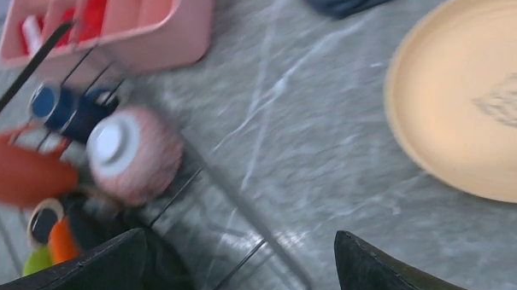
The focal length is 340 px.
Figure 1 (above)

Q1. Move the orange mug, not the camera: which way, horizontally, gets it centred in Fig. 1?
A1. right

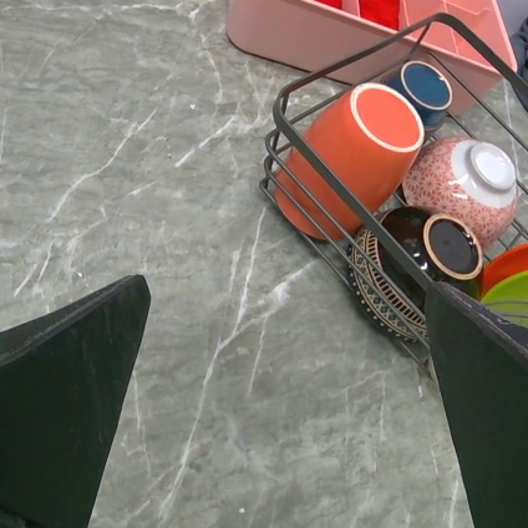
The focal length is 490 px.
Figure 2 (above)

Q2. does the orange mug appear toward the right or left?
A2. right

